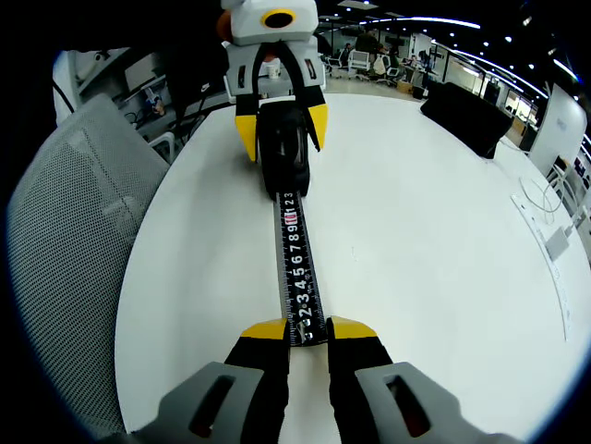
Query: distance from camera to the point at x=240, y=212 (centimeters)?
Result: 18.8
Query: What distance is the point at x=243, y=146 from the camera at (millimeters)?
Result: 273
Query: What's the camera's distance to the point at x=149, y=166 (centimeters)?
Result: 22.8
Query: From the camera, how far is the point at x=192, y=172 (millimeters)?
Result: 243
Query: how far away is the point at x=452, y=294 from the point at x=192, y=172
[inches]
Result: 13.3
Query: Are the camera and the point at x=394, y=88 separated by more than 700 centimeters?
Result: No.
